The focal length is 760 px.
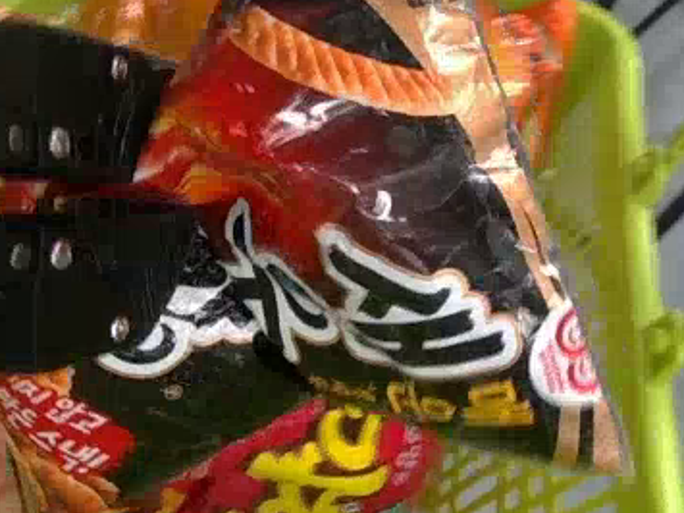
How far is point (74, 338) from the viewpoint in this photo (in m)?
0.14

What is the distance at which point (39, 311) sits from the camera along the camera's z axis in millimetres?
136

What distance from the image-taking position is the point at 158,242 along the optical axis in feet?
0.52

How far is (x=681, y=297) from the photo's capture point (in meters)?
1.49

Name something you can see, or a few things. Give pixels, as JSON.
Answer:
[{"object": "dark bag", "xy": [382, 182]}]

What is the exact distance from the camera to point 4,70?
128 millimetres
